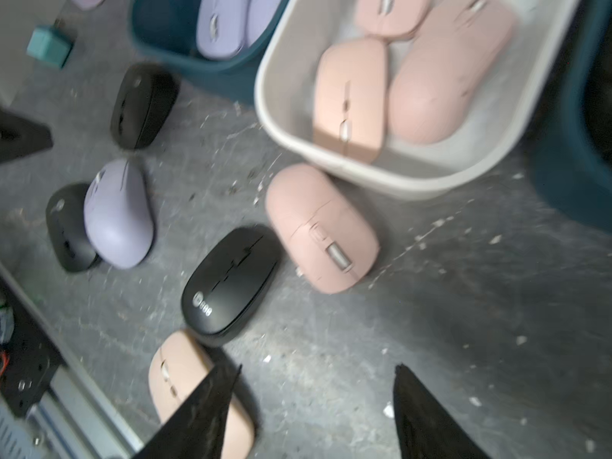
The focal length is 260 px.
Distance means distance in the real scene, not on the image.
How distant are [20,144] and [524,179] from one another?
13.48 inches

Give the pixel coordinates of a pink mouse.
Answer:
(183, 393)

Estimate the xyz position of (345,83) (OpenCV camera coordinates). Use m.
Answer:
(0.031, -0.105, 0.198)

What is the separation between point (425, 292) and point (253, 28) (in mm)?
254

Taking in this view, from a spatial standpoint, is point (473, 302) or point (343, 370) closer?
point (473, 302)

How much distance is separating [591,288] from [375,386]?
0.489 feet

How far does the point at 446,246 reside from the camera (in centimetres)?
18.4

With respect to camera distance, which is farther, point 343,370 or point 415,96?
point 343,370

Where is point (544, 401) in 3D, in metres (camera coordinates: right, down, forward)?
(0.147, 0.098, 0.153)

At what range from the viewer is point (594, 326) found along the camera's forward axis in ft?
0.50

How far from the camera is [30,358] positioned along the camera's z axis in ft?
0.94

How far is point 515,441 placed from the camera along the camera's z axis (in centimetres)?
15.5

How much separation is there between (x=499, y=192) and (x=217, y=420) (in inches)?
8.16

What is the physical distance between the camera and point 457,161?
185 millimetres

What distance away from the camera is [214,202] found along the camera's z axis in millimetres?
257

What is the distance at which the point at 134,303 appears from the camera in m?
0.27

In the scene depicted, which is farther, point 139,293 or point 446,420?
point 139,293

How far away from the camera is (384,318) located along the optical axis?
19.0cm
